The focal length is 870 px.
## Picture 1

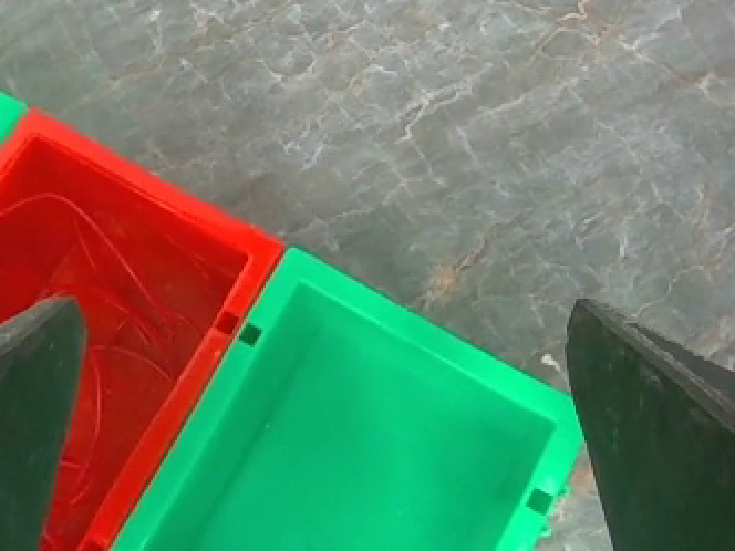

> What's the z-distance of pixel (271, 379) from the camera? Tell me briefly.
Somewhere near 344 millimeters.
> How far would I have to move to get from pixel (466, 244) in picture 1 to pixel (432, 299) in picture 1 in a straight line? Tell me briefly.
Best guess: 30 millimeters.
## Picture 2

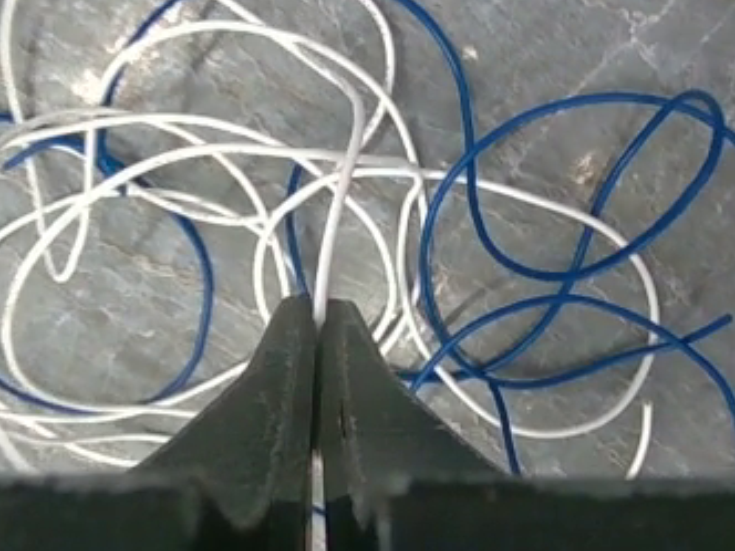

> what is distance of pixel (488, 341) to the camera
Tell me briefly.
Maybe 208 millimeters.
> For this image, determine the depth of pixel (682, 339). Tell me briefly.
About 193 millimeters from the camera.
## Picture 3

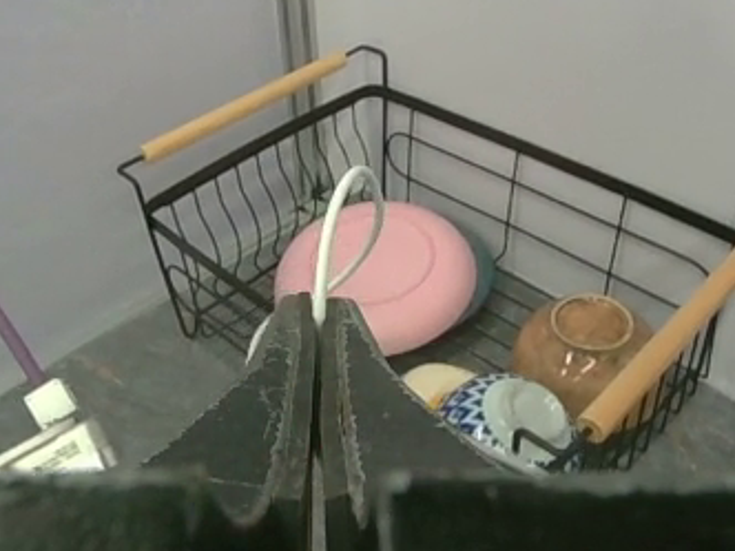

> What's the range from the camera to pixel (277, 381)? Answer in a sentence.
I'd say 105 millimeters.
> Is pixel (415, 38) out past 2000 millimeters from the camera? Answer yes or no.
no
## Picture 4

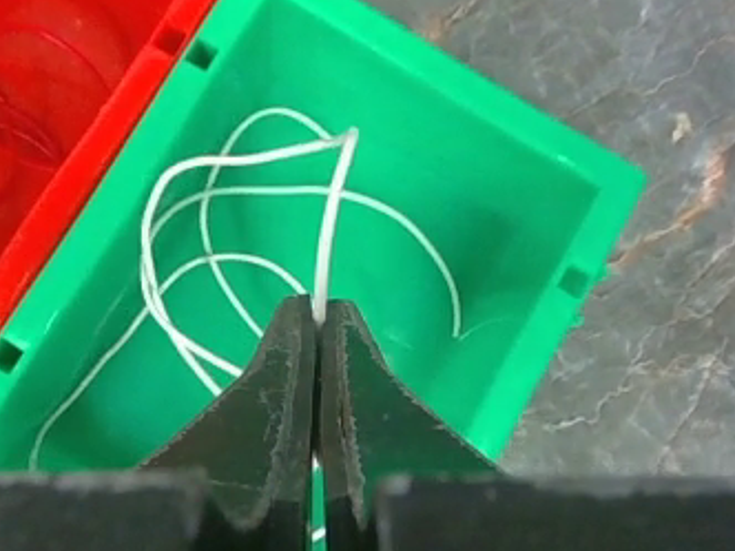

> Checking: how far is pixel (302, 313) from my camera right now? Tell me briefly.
Maybe 135 millimeters.
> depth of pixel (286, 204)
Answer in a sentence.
It's roughly 292 millimeters from the lens.
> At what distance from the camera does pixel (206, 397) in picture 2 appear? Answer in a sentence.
It's roughly 226 millimeters from the lens.
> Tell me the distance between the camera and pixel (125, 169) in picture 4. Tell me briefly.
Around 213 millimeters.
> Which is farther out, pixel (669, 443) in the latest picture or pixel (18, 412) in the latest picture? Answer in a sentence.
Pixel (669, 443) in the latest picture is further.
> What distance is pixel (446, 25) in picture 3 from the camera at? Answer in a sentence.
The camera is 808 millimeters from pixel (446, 25) in picture 3.
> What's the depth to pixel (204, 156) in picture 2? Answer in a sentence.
I'd say 204 millimeters.
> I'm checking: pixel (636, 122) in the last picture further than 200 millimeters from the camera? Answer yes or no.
yes
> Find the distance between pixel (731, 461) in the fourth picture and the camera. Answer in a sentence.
Its depth is about 302 millimeters.
